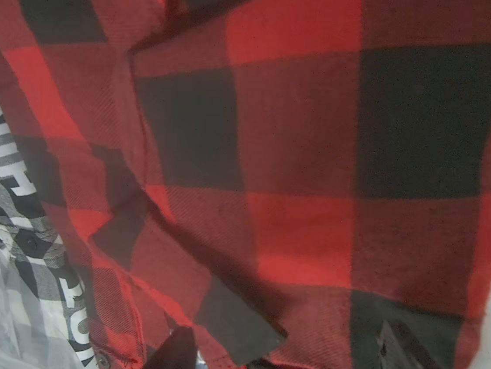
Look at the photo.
If the end effector travels 0.61 in straight along where it's pointed, does it stop short of the red check shirt @ (305,122)?
A. No
B. Yes
B. Yes
Would you say the red check shirt @ (305,122) is left or right of the gripper?
A. right
B. left
A. right
How big a vertical shift, in the gripper frame, aims the gripper at the red check shirt @ (305,122)?
A. down by 2.1 in
B. up by 2.1 in
B. up by 2.1 in
